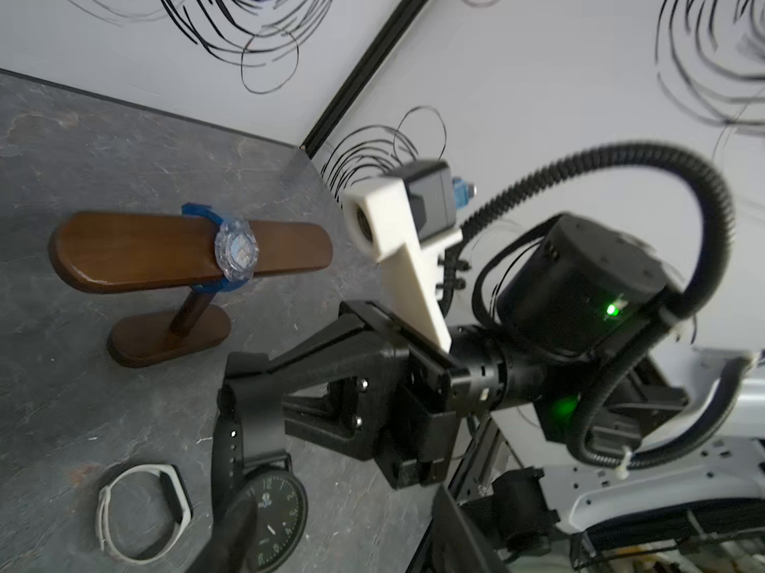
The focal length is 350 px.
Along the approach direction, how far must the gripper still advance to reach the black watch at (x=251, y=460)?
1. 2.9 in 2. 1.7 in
2. 1.7 in

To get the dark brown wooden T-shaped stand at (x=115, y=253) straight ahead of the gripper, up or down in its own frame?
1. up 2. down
1. up

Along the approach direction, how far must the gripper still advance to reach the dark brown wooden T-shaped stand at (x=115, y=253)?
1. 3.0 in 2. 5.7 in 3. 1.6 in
2. 5.7 in

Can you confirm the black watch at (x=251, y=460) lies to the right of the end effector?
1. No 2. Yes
1. No

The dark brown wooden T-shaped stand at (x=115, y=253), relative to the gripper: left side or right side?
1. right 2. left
2. left

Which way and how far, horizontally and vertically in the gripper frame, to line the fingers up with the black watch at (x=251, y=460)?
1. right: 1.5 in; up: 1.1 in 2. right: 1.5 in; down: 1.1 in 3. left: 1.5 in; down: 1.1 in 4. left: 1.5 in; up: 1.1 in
3. left: 1.5 in; down: 1.1 in

